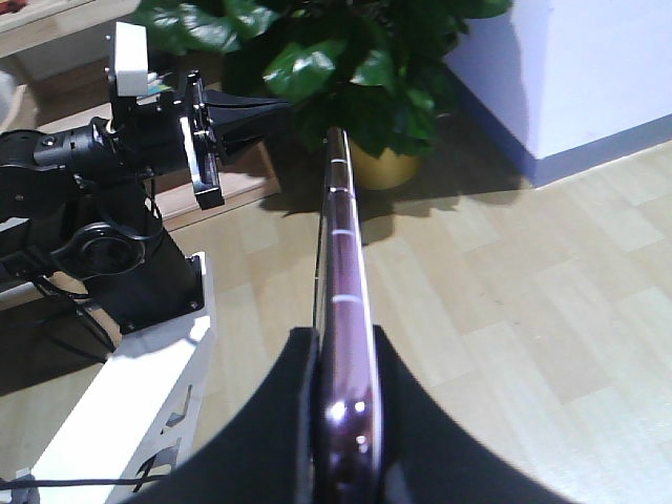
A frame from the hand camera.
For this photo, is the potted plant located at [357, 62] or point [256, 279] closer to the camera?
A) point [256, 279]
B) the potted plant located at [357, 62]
B)
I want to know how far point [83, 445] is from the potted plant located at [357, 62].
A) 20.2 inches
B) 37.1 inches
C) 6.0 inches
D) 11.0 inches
B)
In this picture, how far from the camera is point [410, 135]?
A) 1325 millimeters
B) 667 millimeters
A)
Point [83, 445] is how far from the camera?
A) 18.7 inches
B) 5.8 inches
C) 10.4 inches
A)
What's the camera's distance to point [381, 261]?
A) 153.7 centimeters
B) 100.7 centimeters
A)
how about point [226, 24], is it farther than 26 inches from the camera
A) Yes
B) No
A)
